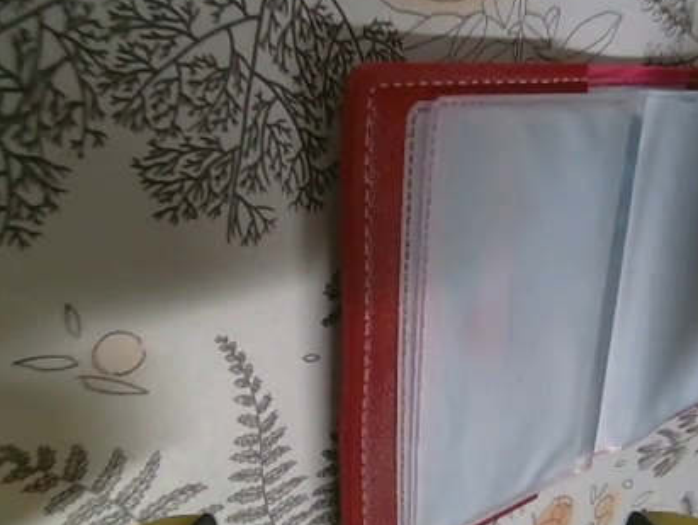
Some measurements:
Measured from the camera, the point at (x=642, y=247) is 153 millimetres away.
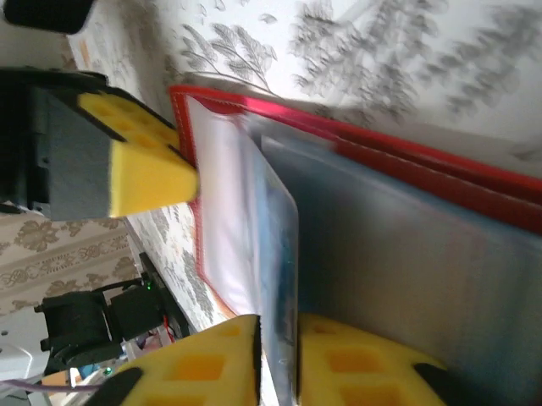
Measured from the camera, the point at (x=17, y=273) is 639 millimetres away.
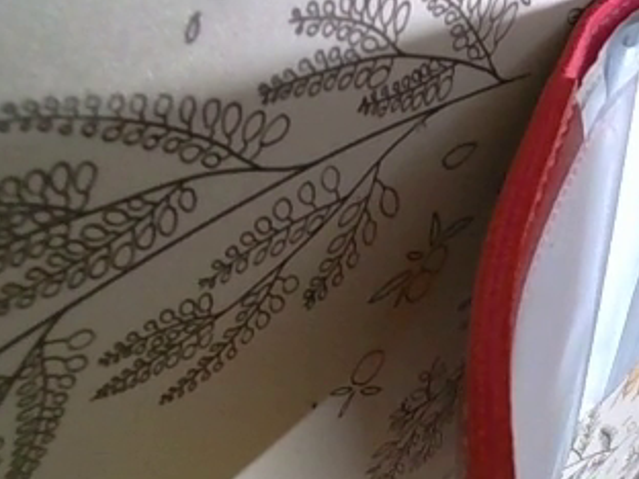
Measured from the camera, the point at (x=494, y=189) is 108 millimetres away.
